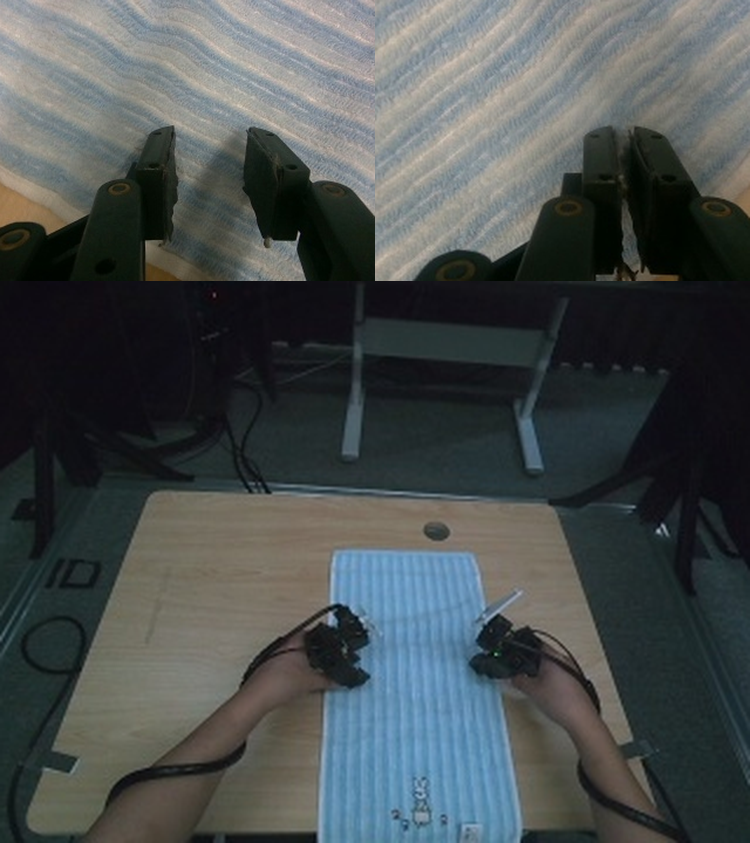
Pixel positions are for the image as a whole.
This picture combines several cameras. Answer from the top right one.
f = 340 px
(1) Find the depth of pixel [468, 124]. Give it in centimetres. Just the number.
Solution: 11.8
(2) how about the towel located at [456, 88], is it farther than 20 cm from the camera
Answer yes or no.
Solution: no
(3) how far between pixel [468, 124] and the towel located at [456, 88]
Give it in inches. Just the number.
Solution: 0.5
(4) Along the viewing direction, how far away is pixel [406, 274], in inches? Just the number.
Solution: 4.5
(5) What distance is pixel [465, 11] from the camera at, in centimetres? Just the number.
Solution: 12.1
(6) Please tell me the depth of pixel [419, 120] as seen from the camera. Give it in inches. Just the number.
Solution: 4.7
